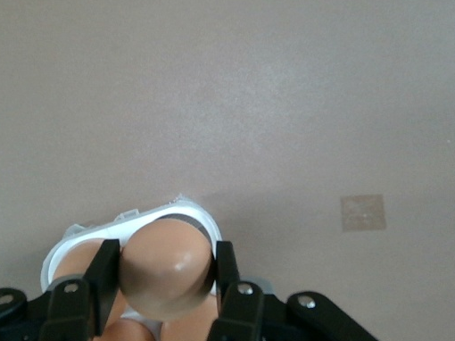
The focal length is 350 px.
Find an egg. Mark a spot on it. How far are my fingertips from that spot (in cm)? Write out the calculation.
Where the fingertips would meet: at (169, 260), depth ≈ 16.4 cm
Egg: at (165, 262), depth ≈ 13.4 cm
Ahead = object depth − fingertip depth = 13.4 − 16.4 = -3.0 cm
Right of the fingertips ≈ 0.0 cm
Down from the fingertips ≈ -1.0 cm
Total distance = √(ahead² + right² + down²) = √((-3.0)² + 0.0² + (-1.0)²) = 3.2 cm
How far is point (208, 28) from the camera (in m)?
0.245
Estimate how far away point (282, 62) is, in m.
0.242
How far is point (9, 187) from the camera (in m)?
0.231
